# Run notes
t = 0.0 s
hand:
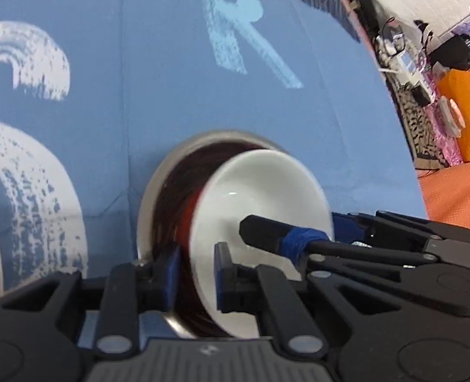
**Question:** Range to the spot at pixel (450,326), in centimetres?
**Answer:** 6.0 cm

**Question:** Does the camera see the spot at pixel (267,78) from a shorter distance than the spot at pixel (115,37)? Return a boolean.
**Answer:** false

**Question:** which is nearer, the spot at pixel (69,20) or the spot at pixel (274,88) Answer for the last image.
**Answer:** the spot at pixel (69,20)

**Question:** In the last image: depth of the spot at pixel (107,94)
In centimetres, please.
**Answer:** 21.9 cm

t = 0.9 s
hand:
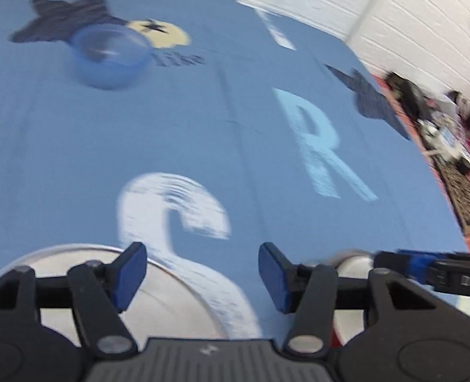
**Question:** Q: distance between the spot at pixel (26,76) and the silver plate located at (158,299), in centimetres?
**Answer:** 30.7 cm

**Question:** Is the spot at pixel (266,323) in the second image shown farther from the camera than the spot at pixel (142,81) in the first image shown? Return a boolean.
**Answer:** true

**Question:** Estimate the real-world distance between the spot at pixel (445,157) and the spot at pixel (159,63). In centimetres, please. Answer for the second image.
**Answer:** 91.1 cm

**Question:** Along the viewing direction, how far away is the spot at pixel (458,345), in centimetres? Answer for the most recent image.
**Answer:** 5.4 cm

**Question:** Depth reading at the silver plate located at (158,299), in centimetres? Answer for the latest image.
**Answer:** 22.5 cm

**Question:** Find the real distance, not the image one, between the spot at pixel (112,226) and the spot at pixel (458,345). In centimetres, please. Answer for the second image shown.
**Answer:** 26.8 cm

